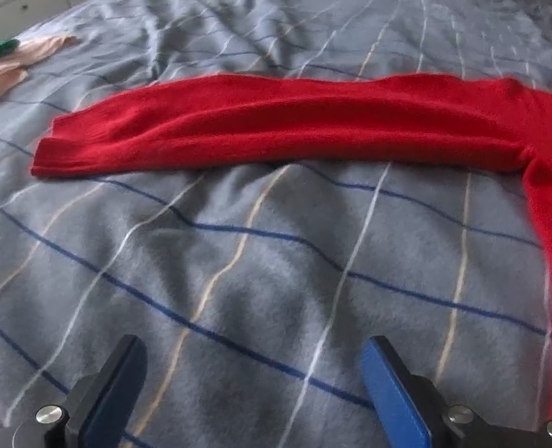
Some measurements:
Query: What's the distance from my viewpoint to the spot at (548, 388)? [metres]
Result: It's 0.110 m away.
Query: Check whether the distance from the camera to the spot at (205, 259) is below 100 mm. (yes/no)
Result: No
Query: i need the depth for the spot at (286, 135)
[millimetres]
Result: Depth: 195 mm.
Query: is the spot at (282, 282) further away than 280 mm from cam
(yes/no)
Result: No
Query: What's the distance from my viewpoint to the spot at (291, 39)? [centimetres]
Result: I'd estimate 34.9 cm.
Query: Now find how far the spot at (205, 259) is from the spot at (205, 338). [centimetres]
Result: Roughly 3.6 cm in a straight line.
